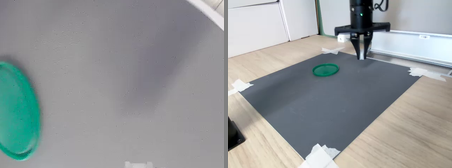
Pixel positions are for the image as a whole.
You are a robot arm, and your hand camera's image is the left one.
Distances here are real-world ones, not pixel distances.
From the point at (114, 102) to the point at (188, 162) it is 0.067 meters.
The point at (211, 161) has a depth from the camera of 0.120 meters.
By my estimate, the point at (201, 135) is 0.121 meters from the camera.
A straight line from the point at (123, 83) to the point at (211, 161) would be 0.086 meters long.
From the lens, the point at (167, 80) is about 0.123 meters away.
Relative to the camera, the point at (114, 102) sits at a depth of 0.127 meters.
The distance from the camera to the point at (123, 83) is 0.126 meters.
